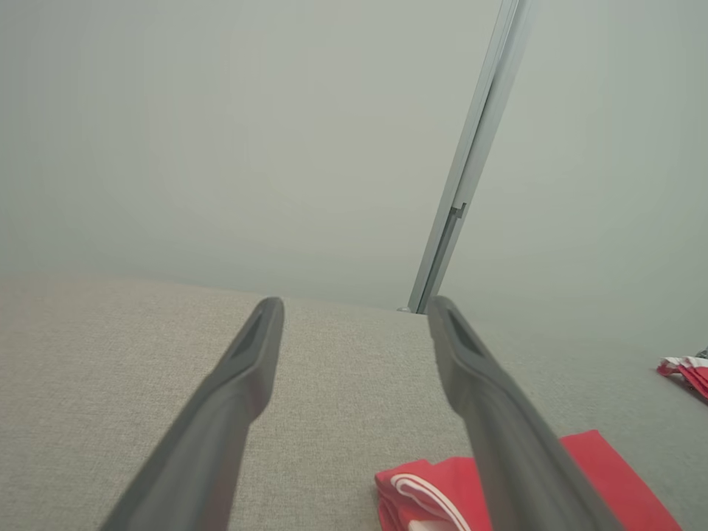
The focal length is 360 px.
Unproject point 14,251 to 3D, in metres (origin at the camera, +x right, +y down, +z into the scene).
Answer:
(-0.602, -0.026, 0.631)

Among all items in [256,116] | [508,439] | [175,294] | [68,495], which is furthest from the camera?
[256,116]

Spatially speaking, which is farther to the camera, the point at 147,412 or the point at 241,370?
the point at 147,412

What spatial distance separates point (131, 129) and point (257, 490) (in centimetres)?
60.7

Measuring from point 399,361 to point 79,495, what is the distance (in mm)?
275

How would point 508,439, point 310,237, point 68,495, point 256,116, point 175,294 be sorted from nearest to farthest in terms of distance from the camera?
point 508,439 → point 68,495 → point 175,294 → point 256,116 → point 310,237

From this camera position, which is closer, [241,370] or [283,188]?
[241,370]

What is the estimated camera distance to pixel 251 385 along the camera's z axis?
0.252 feet

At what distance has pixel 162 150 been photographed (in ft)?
2.02

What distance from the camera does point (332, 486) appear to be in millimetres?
228

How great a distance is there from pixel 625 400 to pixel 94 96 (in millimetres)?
860

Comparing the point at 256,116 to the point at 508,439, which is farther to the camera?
the point at 256,116

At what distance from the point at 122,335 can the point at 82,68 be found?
470 millimetres

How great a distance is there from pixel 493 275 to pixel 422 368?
0.55m

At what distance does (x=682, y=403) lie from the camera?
0.43m

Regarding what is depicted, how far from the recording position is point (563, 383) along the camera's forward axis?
407mm

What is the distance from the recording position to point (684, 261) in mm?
912

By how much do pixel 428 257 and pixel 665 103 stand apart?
2.000 ft

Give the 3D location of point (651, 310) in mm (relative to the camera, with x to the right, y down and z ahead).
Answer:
(829, 126, 958)

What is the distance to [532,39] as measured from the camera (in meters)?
0.67

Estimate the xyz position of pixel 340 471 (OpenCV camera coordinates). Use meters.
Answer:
(-0.009, 0.141, 0.239)

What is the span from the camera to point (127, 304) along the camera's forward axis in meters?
0.39

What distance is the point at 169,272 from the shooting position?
0.69 m
